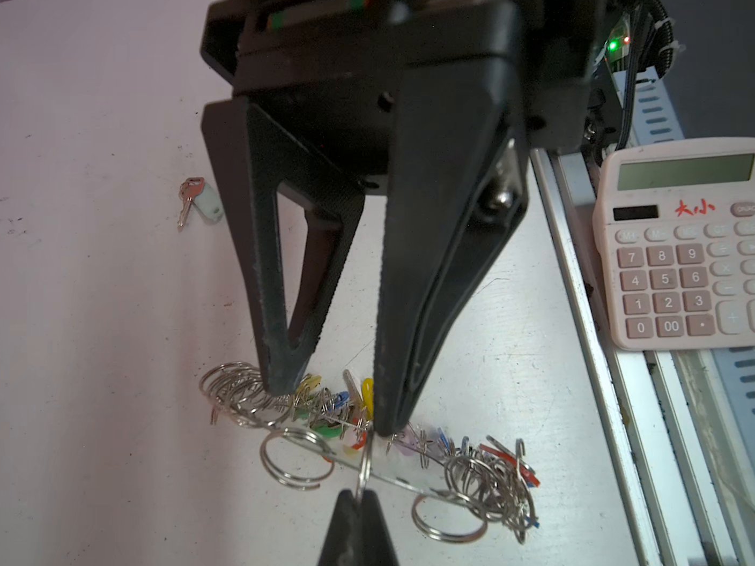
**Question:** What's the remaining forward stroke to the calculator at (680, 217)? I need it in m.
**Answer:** 0.217 m

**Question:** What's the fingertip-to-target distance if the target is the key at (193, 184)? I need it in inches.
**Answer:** 14.1 in

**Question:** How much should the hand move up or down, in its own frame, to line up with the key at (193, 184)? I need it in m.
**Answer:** up 0.029 m

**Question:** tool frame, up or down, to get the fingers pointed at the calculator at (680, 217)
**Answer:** up

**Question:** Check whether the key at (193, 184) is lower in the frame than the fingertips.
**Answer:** no

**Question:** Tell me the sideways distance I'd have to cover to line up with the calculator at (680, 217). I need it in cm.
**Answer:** right 25.3 cm

